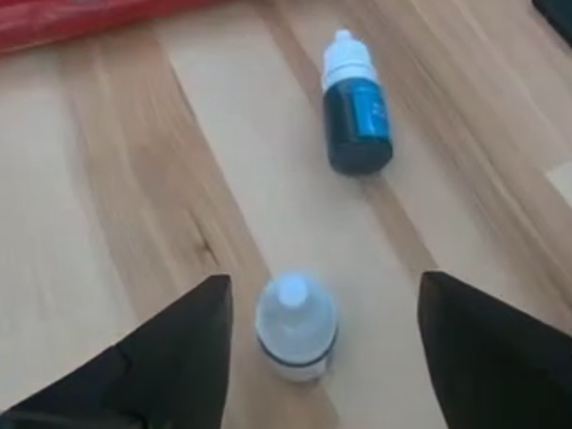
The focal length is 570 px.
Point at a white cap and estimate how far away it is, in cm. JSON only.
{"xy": [295, 325], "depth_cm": 12.8}
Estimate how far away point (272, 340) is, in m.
0.131
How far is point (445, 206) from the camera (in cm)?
16.7
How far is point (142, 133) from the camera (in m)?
0.183
